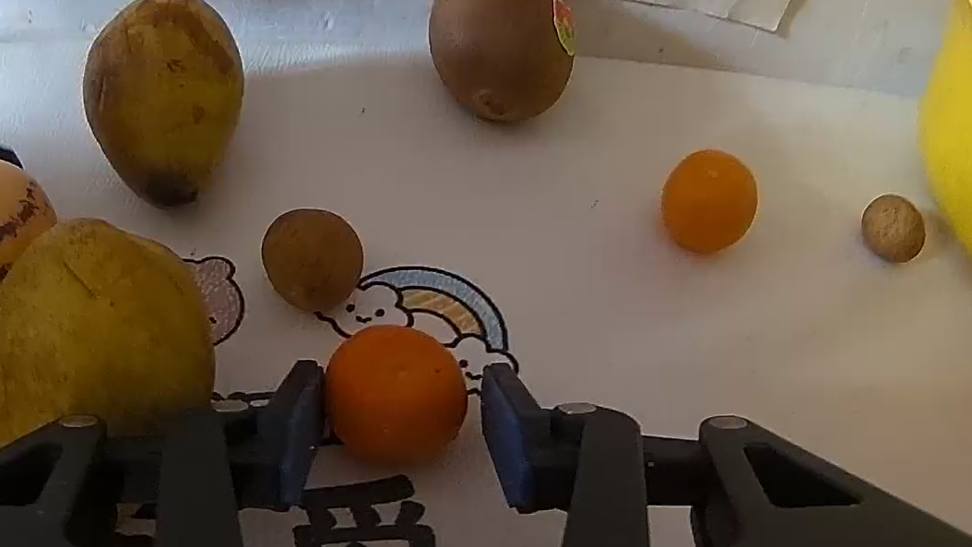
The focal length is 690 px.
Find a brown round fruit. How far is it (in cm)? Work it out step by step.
Pixel: (311, 250)
Opposite edges: (275, 220), (348, 294)
Apparent size = sqrt((348 - 275)^2 + (294 - 220)^2) = 104 px
Real size ≈ 2.8 cm
Distance from the camera = focal length * real size / apparent size = 690 * 2.8 / 104 = 18.6 cm
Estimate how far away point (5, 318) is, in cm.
11.9
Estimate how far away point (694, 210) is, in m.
0.212
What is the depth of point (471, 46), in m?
0.233
